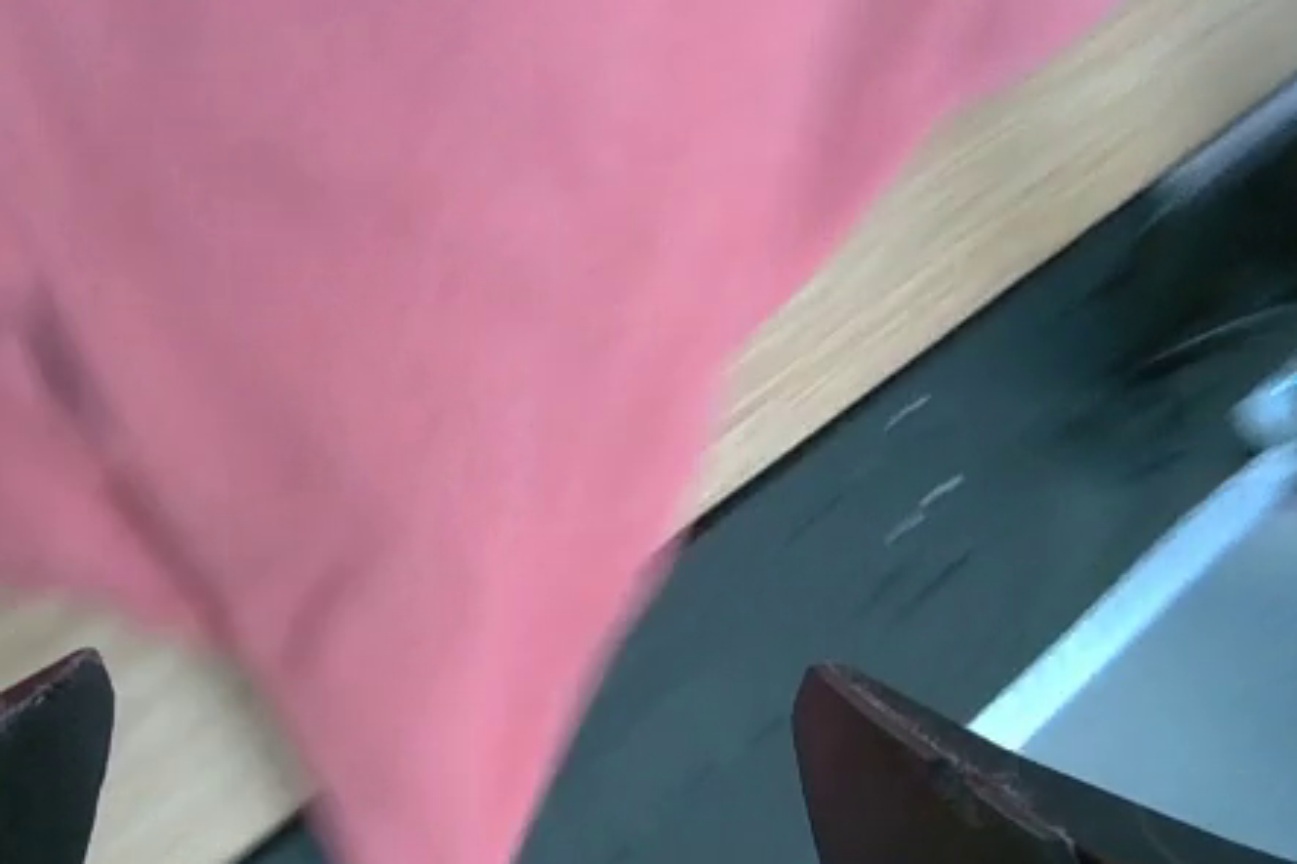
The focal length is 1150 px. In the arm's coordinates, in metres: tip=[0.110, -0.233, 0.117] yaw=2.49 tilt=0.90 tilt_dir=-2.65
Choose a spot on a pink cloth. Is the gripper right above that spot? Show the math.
Pink cloth: at (247, 238)
Where the gripper would land: (237, 597)
Offset right in the picture ≈ 0.003 m
Offset up in the picture ≈ 0.074 m
Picture right, in the arm's axes = (cos(yaw), sin(yaw)) = (cos(2.49), sin(2.49)) = (-0.795, 0.606)
Picture up, in the arm's axes = (-sin(yaw), cos(yaw)) = (-0.606, -0.795)
Move = offset right × picture right + offset up × picture up = 0.003 × (-0.795, 0.606) + 0.074 × (-0.606, -0.795) = (-0.047, -0.057) m
Target = tip + move = (0.110, -0.233) + (-0.047, -0.057) = (0.063, -0.290) m
Length of the move = √((-0.047)² + (-0.057)²) = 0.074 m
Lined up (within 0.02 m)? 0.074 ≥ 0.02, so no
